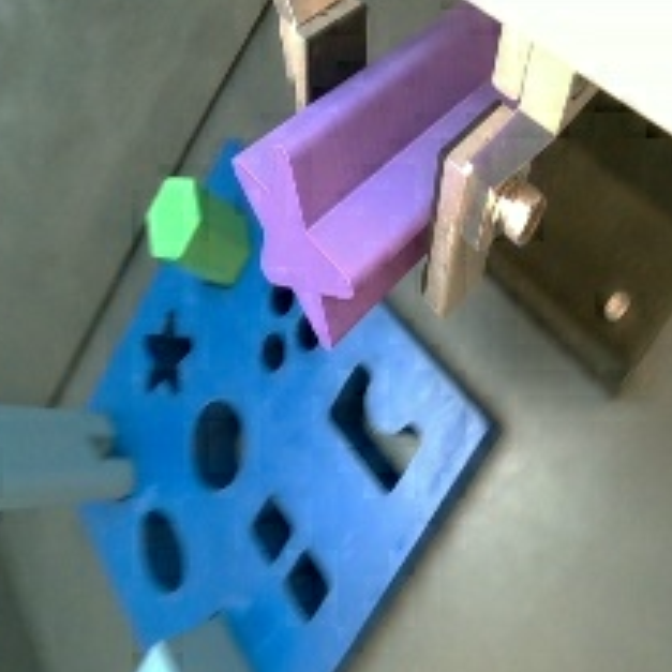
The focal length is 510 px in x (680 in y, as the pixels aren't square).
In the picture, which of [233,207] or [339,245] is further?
[233,207]

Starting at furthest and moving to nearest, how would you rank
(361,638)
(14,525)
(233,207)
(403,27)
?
1. (14,525)
2. (403,27)
3. (233,207)
4. (361,638)

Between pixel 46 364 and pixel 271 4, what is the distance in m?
0.310

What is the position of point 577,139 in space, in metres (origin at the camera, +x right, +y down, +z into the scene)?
(0.142, -0.087, 0.289)

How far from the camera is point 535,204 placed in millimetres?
105

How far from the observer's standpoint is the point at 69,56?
39.1 cm

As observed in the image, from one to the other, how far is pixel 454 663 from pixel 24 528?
397mm

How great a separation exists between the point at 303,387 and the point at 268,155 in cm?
18.6

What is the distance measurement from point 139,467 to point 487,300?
247 millimetres

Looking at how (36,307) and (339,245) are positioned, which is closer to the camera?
(339,245)

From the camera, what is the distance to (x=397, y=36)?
359 millimetres

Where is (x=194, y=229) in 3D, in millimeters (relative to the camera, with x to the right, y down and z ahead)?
(-80, -45, 288)

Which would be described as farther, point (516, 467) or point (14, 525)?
point (14, 525)

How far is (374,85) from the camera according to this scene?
126 millimetres

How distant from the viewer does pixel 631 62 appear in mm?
65

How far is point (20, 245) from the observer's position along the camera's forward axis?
42.4 cm

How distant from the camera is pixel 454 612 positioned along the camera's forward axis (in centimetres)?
29.7

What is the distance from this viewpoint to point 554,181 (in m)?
0.294

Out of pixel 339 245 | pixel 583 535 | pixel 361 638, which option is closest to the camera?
pixel 339 245

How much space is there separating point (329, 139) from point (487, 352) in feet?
0.699

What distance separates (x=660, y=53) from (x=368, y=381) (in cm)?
25.6

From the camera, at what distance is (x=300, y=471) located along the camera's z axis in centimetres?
29.7

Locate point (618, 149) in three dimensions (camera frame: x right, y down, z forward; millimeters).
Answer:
(157, -78, 271)
